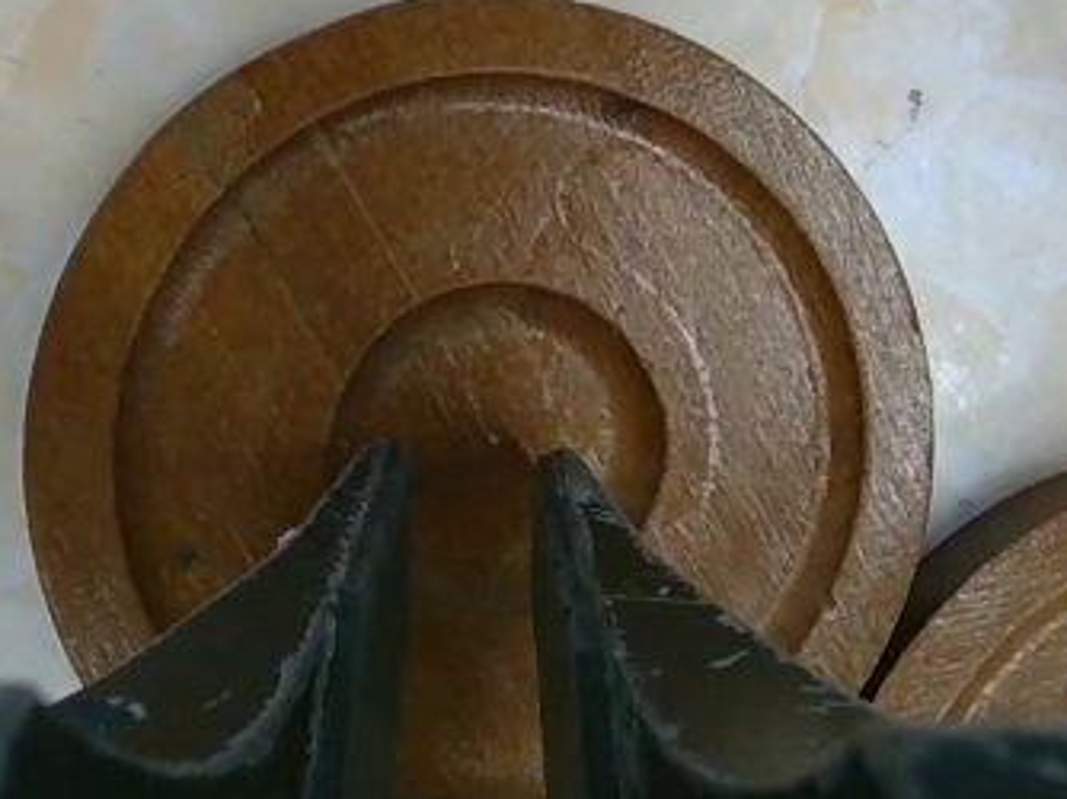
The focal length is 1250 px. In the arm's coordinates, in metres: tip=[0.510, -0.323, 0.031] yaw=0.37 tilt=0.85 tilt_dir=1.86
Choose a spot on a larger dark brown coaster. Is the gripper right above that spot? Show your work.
Larger dark brown coaster: pixel (493, 231)
Spot straight below the gripper: (470, 478)
Error right in the image ≈ 0.003 m
Error up in the image ≈ 0.030 m
Image right, in the arm's axes = (cos(yaw), sin(yaw)) = (cos(0.37), sin(0.37)) = (0.932, 0.362)
Image up, in the arm's axes = (-sin(yaw), cos(yaw)) = (-0.362, 0.932)
Move = error right × image right + error up × image up = 0.003 × (0.932, 0.362) + 0.030 × (-0.362, 0.932) = (-0.008, 0.029) m
Target = tip + move = (0.510, -0.323) + (-0.008, 0.029) = (0.502, -0.294) m
Distance to move = √((-0.008)² + 0.029²) = 0.030 m
Lined up (within 0.02 m)? 0.030 ≥ 0.02, so no
